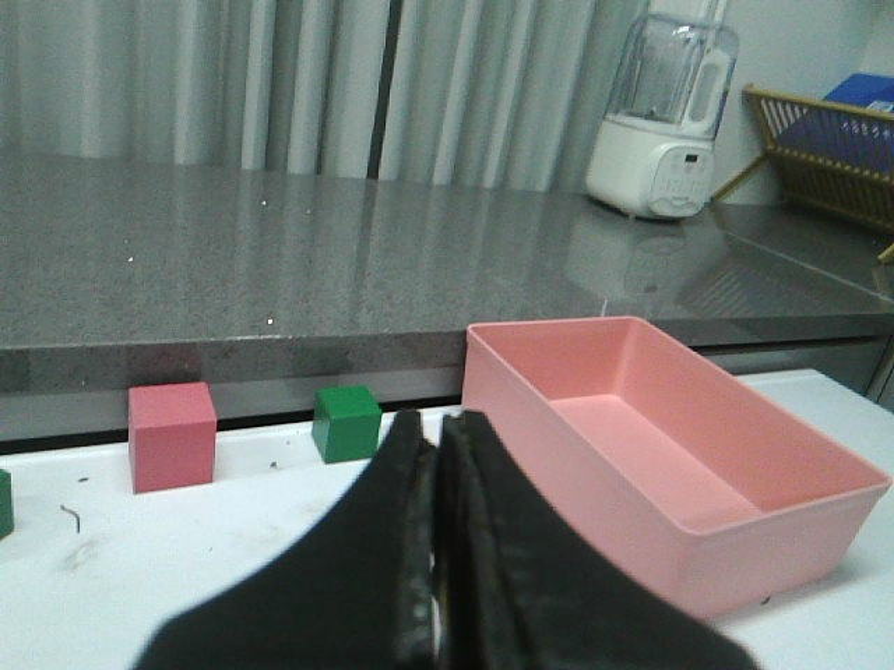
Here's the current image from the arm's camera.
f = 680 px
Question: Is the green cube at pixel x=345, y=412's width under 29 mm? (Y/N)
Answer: N

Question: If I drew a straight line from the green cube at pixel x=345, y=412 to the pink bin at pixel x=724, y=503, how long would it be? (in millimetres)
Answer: 373 mm

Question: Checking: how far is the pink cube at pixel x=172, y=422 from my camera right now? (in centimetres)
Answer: 52.8 cm

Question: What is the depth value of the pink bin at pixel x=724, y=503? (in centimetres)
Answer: 66.3 cm

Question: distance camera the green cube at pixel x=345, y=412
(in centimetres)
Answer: 60.5 cm

